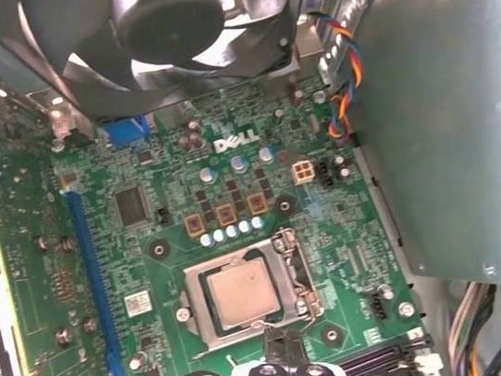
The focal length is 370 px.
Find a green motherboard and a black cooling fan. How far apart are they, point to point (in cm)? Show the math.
Green motherboard: pixel (194, 213), depth ≈ 21.2 cm
Black cooling fan: pixel (132, 38), depth ≈ 11.9 cm
Difference across the image ≈ 6.3 cm
Depth difference = 21.2 − 11.9 = 9.3 cm
Distance = √(difference across the image² + depth difference²) = √(6.3² + 9.3²) = 11.2 cm
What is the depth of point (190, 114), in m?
0.22
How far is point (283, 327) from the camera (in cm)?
19.8
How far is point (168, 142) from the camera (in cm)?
22.0
